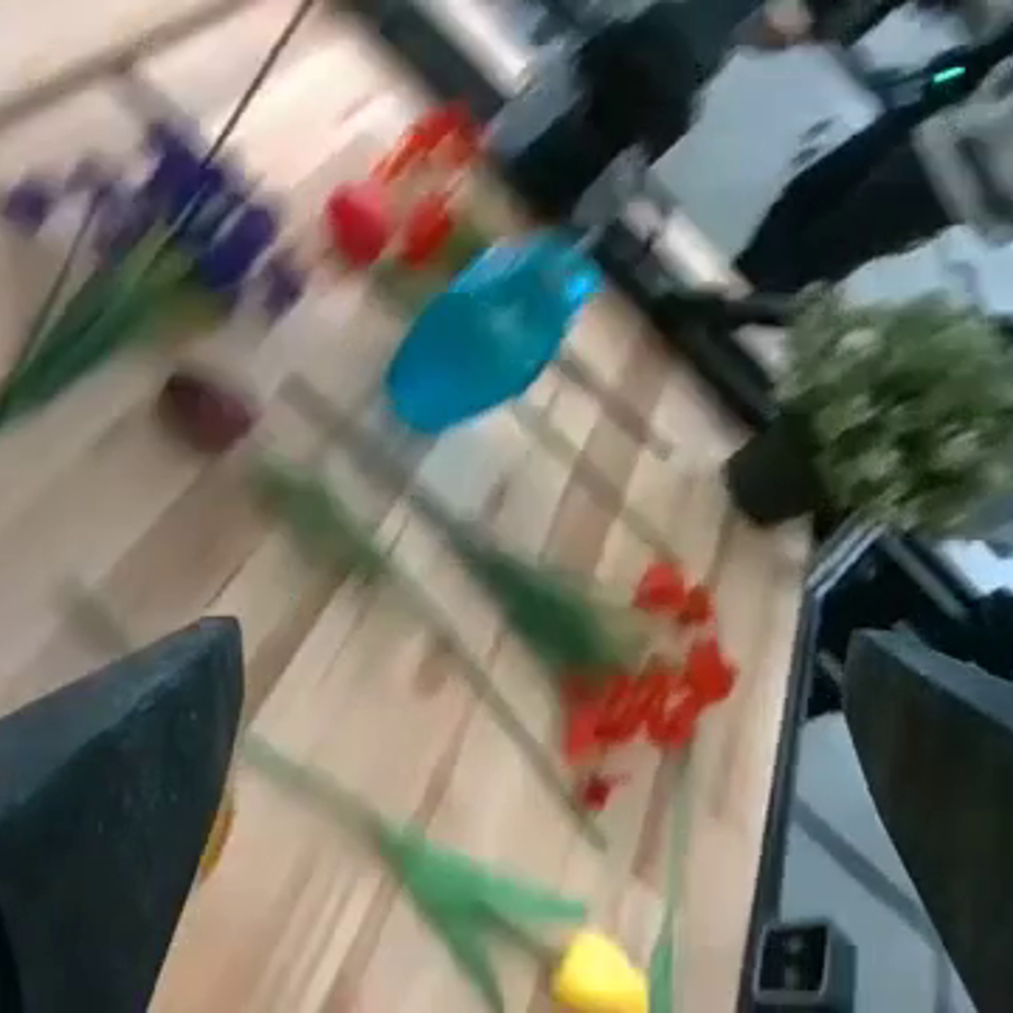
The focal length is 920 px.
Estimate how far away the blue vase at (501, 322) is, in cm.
50.8
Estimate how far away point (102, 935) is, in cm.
7.5
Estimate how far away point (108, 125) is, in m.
0.490
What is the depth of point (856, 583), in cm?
85.8
